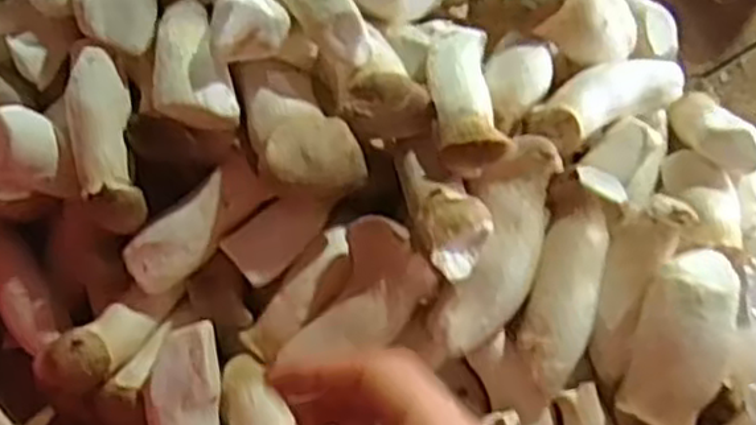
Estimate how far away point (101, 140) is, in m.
0.444
